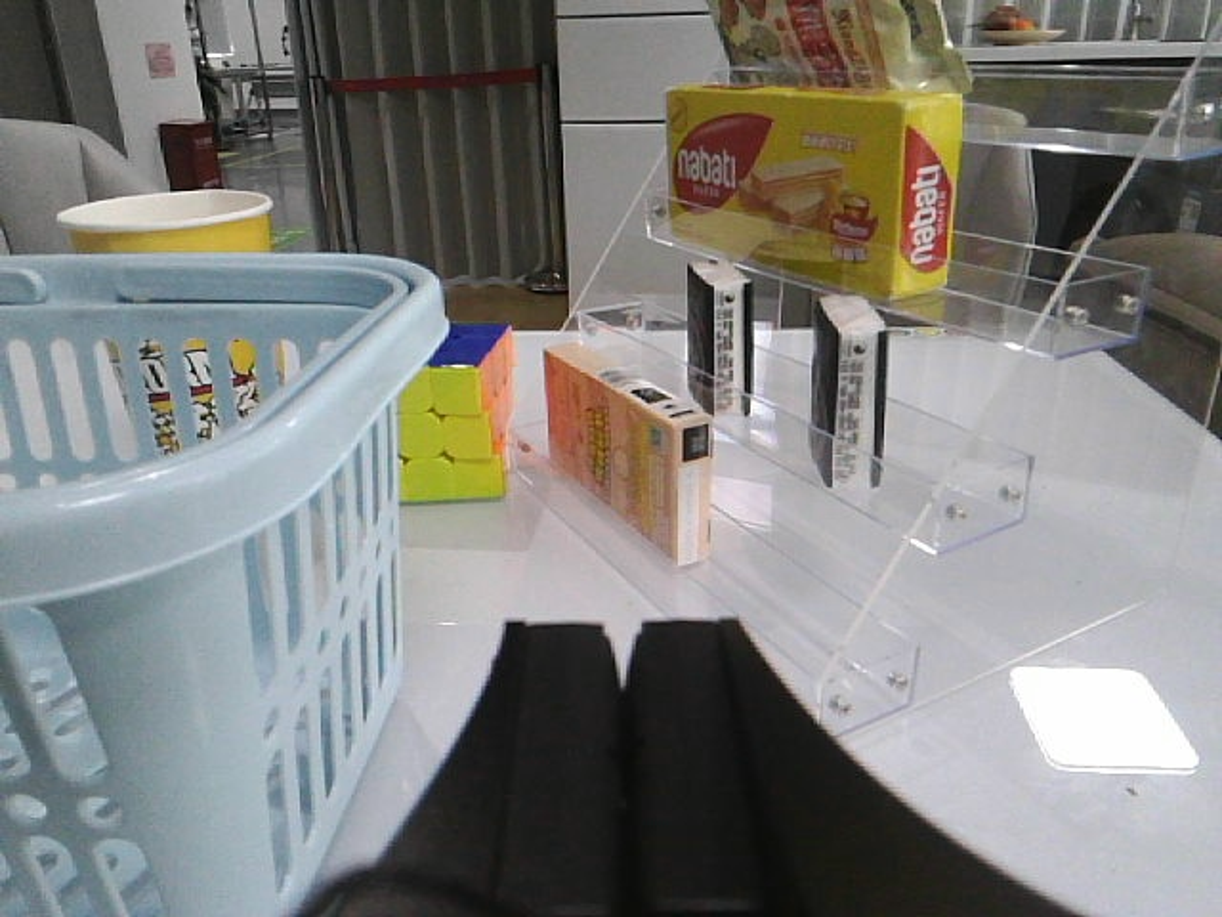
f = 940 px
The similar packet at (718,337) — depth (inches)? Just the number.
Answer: 19.1
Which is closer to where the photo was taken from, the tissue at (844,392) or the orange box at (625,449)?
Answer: tissue
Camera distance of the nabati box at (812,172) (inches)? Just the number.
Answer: 18.6
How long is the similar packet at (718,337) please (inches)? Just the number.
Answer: 3.1
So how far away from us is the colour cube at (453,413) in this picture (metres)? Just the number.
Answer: 0.556
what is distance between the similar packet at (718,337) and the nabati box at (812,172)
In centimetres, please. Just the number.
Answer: 9.3
